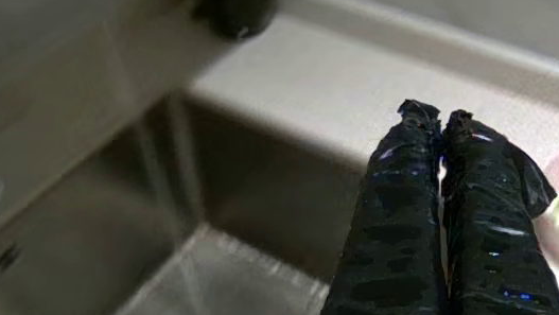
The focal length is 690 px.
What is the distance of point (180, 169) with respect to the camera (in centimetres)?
77.3

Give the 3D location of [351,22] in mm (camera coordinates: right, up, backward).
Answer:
(82, 146, -758)

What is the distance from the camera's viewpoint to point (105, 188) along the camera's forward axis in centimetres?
69.0

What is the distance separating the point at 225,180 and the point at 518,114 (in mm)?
323

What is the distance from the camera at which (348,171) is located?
0.66 m

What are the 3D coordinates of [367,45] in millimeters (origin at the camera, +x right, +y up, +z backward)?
(99, 122, -760)

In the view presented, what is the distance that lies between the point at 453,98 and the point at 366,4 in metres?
0.14

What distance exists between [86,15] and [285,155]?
25.4 cm

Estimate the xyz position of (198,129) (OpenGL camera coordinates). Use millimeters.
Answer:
(-80, 28, -748)

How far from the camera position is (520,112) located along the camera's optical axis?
2.240ft

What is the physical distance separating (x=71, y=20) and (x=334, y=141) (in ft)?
0.97

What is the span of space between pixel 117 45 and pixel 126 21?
0.03m

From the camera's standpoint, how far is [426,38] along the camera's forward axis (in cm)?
71.4

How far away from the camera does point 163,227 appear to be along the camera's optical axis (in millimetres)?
788

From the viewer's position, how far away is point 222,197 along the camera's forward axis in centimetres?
80.4

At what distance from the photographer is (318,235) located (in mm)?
735

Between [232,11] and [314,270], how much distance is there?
0.987ft

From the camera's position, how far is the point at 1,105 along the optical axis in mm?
694
